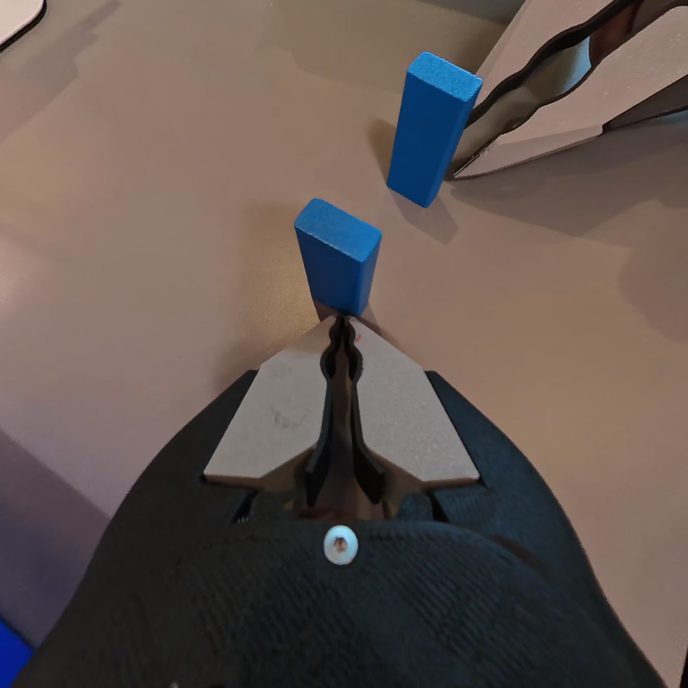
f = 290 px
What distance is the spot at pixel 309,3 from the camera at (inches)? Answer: 8.6
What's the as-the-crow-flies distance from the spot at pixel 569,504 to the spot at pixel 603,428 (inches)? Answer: 1.6
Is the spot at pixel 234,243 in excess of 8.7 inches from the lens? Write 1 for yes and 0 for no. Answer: 0
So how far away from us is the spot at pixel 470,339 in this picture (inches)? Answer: 6.1
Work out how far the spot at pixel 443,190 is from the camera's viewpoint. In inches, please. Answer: 7.0
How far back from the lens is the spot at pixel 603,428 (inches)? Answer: 5.6
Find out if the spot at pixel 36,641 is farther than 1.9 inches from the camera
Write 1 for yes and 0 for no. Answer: 1
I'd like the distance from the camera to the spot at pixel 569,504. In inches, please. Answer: 5.3
